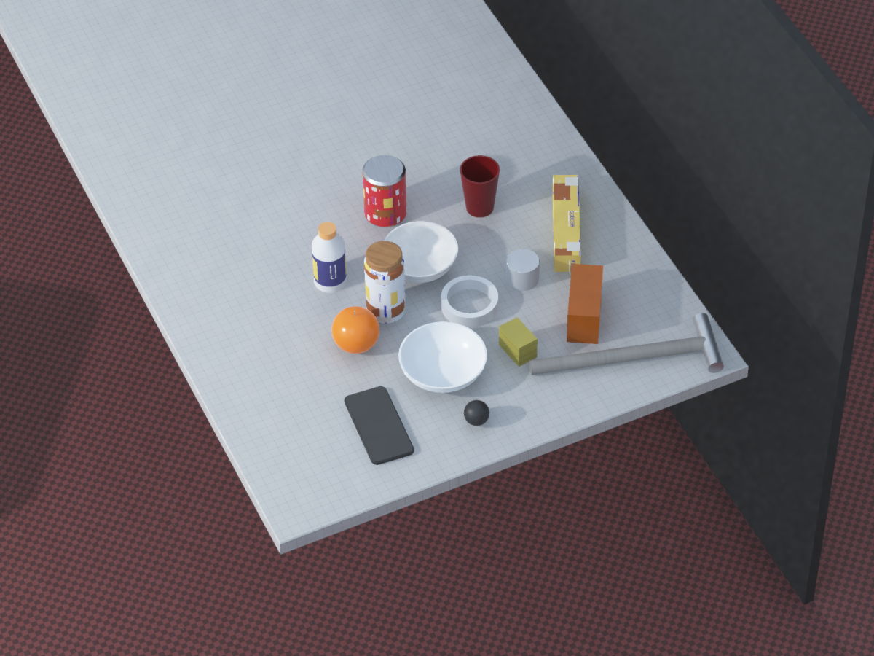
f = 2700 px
Q: Roughly how far is the bowl at column 442, row 356 from the cup at column 479, row 184 in the actual scene? A rough figure will do. Write numbers in words.
A: one foot
Q: Would you say the bowl at column 442, row 356 lies more than 30 feet from where the camera is? Return a boolean.
A: false
Q: Depth reading at the block at column 584, row 304? A rough figure will do. Write numbers in words.
A: fifteen feet
Q: Estimate the real-world distance between the block at column 584, row 304 and the ball at column 476, row 412. A rough figure will do. Write numbers in words.
A: one foot
Q: what depth is the ball at column 476, row 412 at
A rough figure will do. Write numbers in words.
A: fourteen feet
